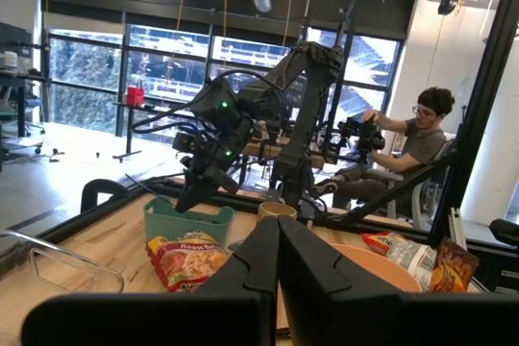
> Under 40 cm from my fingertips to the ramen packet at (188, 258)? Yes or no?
Yes
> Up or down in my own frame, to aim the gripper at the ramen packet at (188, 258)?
Down
